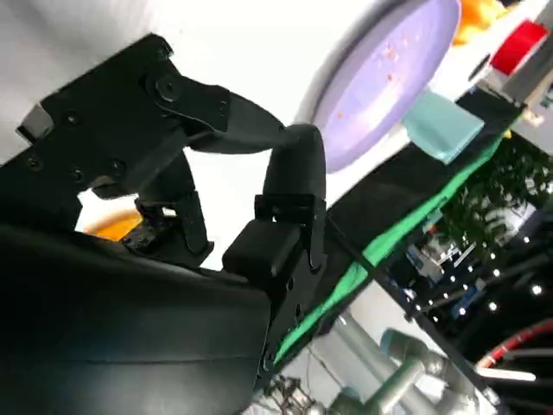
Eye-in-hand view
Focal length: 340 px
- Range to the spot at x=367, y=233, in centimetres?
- ~93.3 cm
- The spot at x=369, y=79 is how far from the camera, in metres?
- ~0.333 m
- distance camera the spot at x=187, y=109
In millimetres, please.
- ~82 mm
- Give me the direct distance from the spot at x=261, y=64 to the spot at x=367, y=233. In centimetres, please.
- ~78.2 cm
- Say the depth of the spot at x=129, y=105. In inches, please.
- ~2.9 in
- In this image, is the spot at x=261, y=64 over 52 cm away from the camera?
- No
